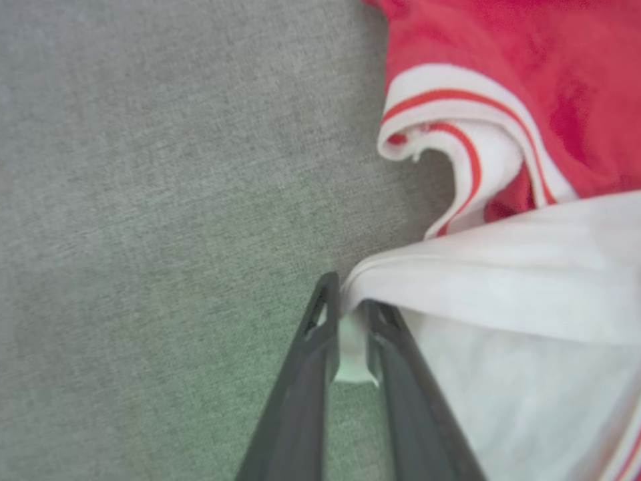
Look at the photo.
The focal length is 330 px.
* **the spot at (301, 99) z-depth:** 14.2 centimetres
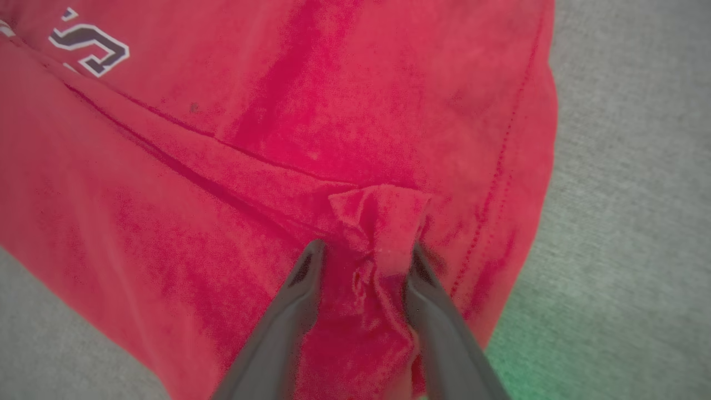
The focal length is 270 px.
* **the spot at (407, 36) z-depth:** 11.6 centimetres
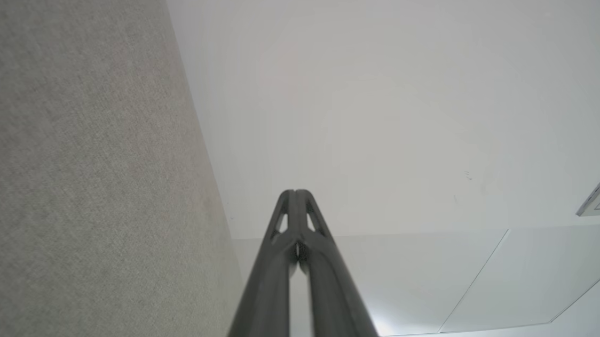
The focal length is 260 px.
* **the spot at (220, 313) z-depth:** 44.4 centimetres
